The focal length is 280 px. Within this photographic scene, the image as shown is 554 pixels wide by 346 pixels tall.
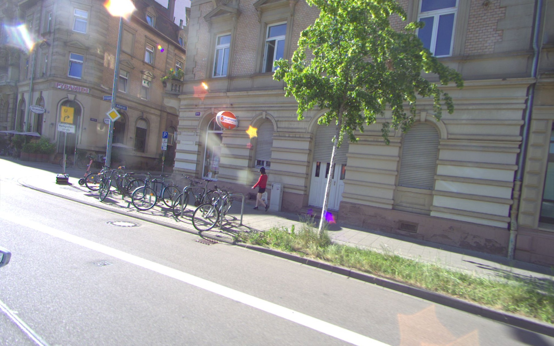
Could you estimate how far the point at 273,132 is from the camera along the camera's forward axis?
11435mm

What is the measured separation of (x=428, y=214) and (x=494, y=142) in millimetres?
2543

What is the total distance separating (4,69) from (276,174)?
33.7 m

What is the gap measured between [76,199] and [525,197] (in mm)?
12807

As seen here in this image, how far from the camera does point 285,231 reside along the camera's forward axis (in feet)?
25.1

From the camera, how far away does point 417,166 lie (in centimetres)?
907

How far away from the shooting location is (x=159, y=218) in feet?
25.5

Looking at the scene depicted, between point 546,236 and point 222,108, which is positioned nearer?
point 546,236

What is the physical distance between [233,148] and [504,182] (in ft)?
31.2

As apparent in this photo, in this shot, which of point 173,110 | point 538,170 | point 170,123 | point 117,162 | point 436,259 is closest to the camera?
point 436,259

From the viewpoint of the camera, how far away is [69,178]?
13.9 m

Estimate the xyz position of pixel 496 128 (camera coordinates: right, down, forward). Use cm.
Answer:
(595, -137, 775)

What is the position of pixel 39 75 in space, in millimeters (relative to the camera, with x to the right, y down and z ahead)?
(-19920, -8430, 23797)

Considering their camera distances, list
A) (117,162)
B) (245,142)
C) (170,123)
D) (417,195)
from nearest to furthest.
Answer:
(417,195), (245,142), (117,162), (170,123)

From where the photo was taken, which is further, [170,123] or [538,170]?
[170,123]

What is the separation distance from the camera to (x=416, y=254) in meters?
6.91

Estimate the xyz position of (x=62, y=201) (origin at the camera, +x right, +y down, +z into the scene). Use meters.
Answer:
(-6.38, 0.59, 8.43)

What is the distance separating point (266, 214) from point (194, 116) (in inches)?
271

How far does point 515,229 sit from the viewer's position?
7.30 meters

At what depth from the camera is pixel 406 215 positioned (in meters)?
8.75

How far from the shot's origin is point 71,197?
910cm

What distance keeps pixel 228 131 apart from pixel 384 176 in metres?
6.93
